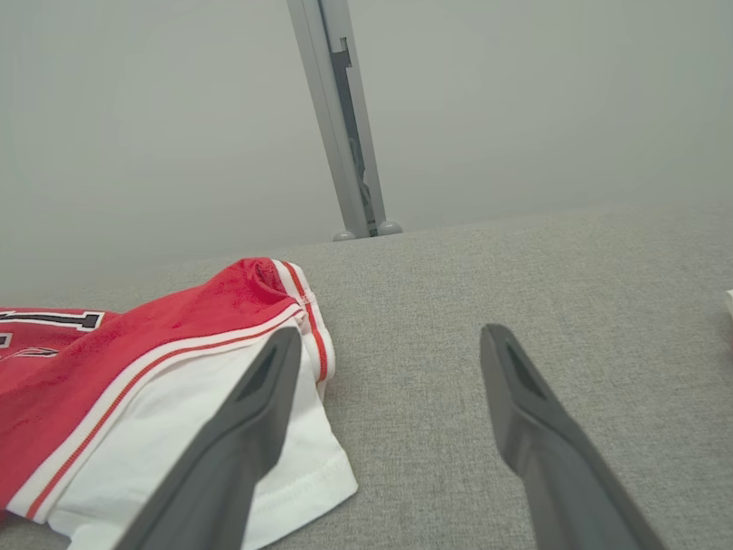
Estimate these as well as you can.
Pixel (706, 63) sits 56.4 centimetres from the camera.
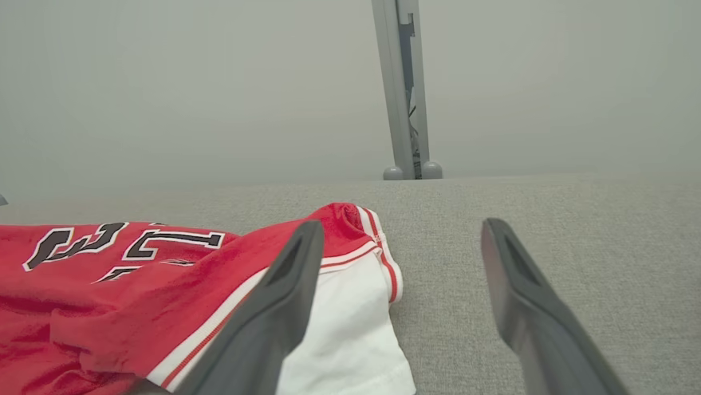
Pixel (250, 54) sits 70.2 centimetres from the camera.
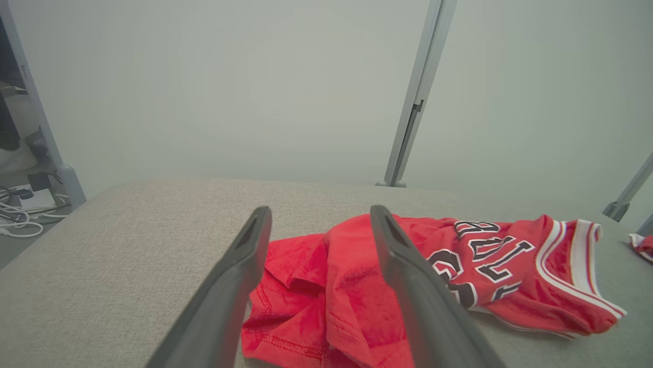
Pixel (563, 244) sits 29.1 centimetres from the camera.
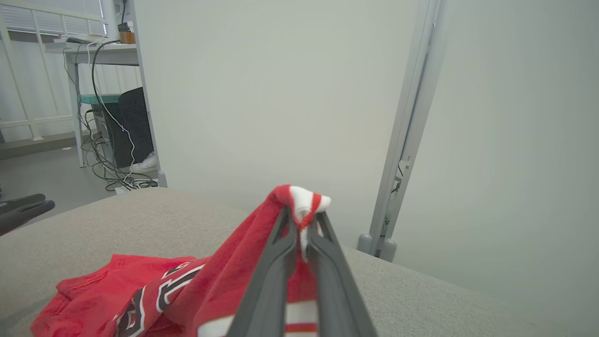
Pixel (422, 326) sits 30.0 centimetres from the camera.
